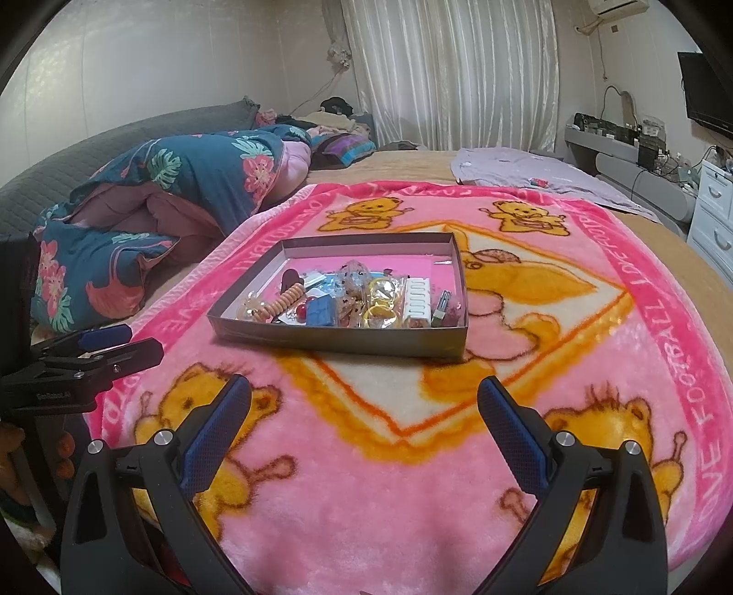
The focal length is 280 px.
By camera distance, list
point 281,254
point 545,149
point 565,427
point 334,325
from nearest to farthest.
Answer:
point 565,427 → point 334,325 → point 281,254 → point 545,149

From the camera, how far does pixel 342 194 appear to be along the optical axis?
75.4 centimetres

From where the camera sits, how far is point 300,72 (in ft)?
7.109

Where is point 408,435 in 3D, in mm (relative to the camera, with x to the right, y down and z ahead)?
(35, 106, 200)

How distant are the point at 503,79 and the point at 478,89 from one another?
289mm

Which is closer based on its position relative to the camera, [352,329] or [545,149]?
[352,329]

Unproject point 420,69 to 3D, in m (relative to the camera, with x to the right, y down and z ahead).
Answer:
(0.532, -2.180, 1.944)

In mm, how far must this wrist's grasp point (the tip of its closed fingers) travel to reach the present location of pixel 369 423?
108

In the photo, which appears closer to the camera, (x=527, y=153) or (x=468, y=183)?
(x=468, y=183)

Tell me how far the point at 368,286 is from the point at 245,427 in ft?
0.647

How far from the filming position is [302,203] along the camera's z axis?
28.30 inches

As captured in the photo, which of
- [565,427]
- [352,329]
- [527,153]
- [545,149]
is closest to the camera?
[565,427]

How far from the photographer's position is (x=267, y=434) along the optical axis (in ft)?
0.689

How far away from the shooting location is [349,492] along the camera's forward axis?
0.544 feet

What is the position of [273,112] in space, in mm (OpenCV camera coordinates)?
(-720, -1494, 1784)

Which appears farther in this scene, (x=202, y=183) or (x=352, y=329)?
(x=202, y=183)

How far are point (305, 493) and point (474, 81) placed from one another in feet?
9.769

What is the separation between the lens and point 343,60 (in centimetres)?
202.2

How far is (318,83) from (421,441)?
10.330 ft

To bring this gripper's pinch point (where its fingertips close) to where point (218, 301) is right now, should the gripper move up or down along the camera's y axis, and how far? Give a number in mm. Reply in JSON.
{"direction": "up", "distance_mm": 36}

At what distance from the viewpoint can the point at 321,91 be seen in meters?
2.281

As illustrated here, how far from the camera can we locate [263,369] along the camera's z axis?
11.04 inches

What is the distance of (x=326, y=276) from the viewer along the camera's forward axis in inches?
16.66

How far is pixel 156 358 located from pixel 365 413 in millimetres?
169

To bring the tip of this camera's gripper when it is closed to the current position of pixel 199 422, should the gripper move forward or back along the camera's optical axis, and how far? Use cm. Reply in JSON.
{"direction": "back", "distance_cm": 5.6}

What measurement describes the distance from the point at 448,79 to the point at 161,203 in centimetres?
262.3

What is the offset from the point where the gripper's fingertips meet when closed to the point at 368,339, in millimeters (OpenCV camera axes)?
(3, 1, 137)
